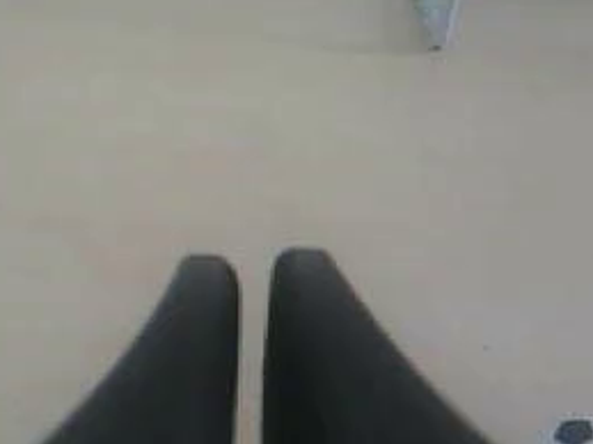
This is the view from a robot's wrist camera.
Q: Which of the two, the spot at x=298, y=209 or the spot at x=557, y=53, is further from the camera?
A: spot at x=557, y=53
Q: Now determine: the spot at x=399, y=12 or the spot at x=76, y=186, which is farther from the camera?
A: spot at x=399, y=12
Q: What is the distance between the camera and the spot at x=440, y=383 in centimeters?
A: 38.4
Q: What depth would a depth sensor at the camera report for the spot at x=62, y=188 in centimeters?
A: 43.8
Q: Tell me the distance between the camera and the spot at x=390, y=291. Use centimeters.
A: 41.5
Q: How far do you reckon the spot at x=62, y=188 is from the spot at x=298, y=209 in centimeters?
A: 9.3
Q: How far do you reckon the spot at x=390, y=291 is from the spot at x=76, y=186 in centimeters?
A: 12.9
